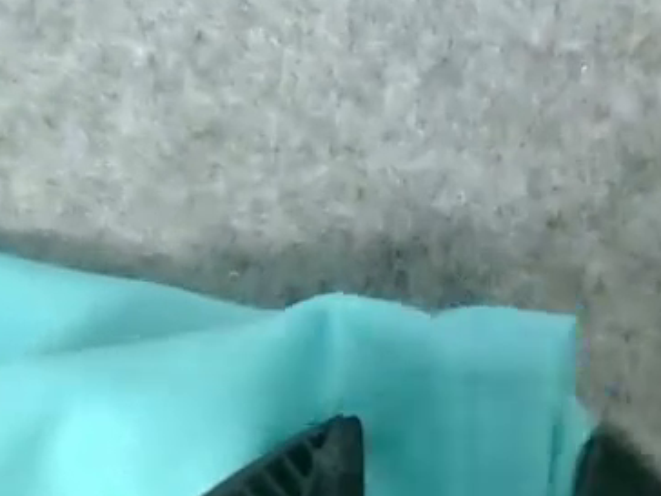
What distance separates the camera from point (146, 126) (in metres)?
0.148

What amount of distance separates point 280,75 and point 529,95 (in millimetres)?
43

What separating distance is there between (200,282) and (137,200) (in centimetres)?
1.8

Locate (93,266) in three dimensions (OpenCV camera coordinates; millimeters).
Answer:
(-41, 3, 148)

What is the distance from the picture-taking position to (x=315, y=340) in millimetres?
131

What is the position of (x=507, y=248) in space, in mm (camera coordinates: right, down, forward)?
(31, 0, 143)

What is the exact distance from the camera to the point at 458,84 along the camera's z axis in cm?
14.3

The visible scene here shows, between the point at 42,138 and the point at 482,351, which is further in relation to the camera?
the point at 42,138

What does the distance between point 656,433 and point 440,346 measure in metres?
0.047

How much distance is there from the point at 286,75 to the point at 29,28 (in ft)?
0.143

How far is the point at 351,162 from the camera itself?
145mm

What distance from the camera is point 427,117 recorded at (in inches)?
5.65

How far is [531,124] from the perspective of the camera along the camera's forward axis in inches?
5.59

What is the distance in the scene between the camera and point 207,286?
147 millimetres

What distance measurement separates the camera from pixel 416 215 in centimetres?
14.4

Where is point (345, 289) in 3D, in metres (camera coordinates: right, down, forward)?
(0.003, 0.007, 0.145)

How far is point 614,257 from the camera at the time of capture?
0.141 meters

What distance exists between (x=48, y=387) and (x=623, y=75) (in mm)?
107

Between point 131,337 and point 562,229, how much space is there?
0.076 m
